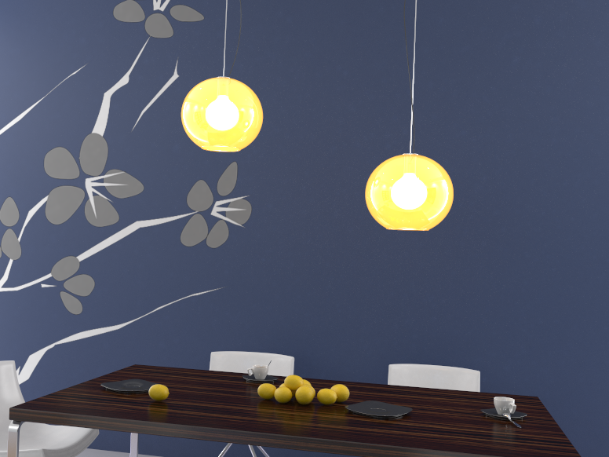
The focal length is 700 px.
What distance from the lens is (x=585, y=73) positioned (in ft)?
13.9

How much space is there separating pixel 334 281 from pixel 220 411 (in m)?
1.90

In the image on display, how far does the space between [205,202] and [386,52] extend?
1523 millimetres

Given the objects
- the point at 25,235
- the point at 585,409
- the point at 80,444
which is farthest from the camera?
the point at 25,235

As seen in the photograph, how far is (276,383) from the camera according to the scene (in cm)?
332

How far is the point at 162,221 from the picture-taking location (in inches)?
185

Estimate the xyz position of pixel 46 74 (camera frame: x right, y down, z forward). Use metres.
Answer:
(-1.84, -1.09, 4.92)

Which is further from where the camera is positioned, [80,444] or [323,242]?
[323,242]

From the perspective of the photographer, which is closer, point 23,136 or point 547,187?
point 547,187

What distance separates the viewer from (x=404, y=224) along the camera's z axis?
110 inches

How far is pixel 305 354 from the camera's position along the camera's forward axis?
4.49 m

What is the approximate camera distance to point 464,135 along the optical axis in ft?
14.3

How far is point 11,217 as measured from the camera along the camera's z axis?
493 cm

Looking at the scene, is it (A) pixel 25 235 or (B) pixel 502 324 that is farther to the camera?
(A) pixel 25 235

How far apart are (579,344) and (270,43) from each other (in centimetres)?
270

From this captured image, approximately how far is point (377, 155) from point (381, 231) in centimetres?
48

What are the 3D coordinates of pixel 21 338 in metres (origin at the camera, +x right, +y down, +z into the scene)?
(-2.02, 0.79, 4.87)

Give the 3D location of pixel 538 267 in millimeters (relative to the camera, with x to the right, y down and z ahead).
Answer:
(1407, 235, 4243)

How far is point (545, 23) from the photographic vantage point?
4.30m

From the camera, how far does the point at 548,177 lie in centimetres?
426

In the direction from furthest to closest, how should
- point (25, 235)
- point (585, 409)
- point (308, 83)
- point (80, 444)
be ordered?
point (25, 235)
point (308, 83)
point (585, 409)
point (80, 444)

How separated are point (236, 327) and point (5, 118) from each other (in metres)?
2.28

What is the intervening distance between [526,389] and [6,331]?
11.6ft
